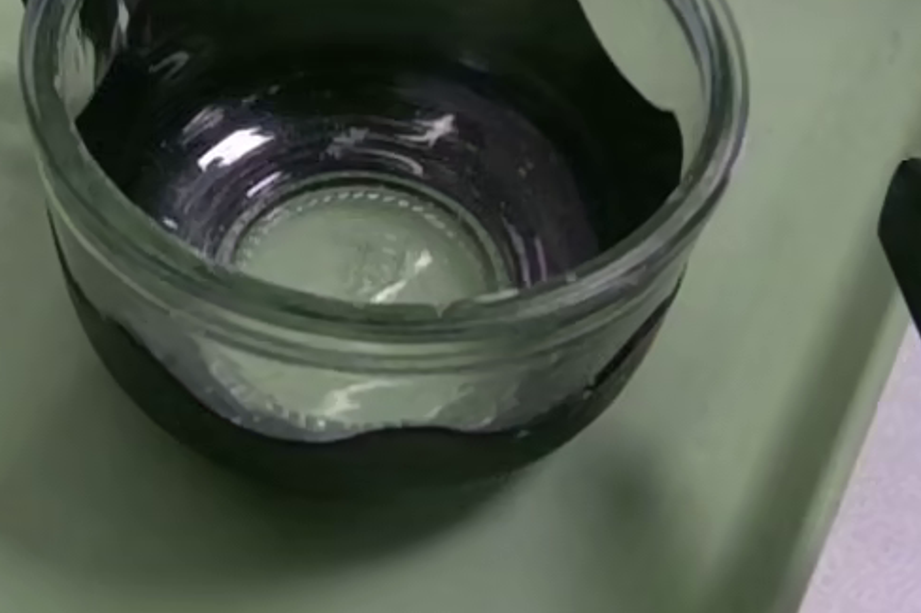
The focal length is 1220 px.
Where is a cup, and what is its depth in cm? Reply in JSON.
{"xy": [380, 63], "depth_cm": 16.8}
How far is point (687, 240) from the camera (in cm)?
13.0
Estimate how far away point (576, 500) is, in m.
0.157
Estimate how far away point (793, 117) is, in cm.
19.8
